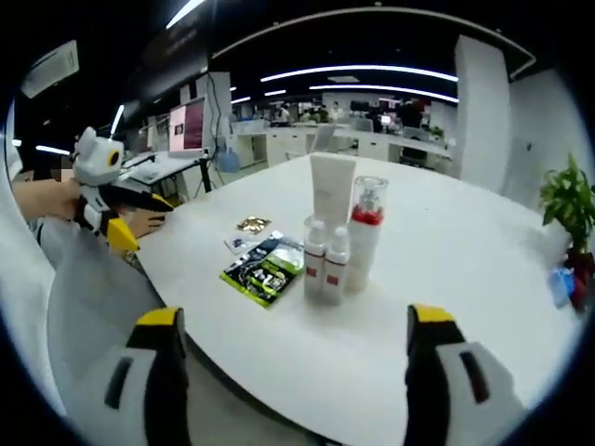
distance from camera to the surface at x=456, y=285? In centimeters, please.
24.4 centimeters
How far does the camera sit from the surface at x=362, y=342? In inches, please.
7.8 inches
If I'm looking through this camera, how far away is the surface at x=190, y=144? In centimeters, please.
66.5 centimeters
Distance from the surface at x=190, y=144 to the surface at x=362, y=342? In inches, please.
32.8 inches
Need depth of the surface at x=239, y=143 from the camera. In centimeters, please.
352.6 centimeters
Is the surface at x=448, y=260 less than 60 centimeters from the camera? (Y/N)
Y
